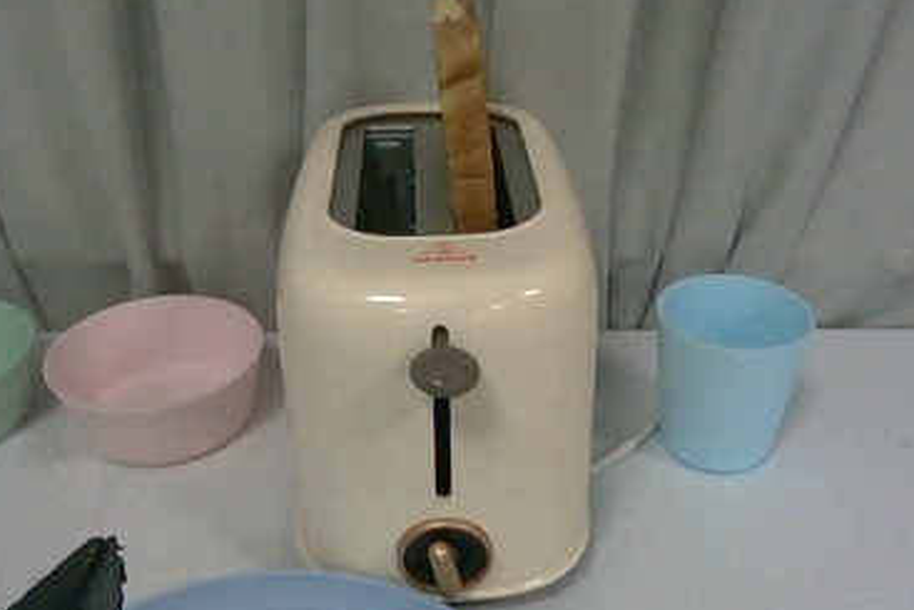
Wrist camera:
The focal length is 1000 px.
### With pixel x increasing to the right, is the pink bowl at pixel (153,377)'s x-coordinate minus the image centre's x positive or negative?
A: negative B: positive
A

### If the blue cup at pixel (740,407) were in the middle of the frame, which direction, left or right, would the camera turn to put the toaster at pixel (437,347) there instead?
A: left B: right
A

### After turning the image 90 degrees counterclockwise, is the blue cup at pixel (740,407) below or above the toaster at pixel (437,347)?
A: below B: above
B

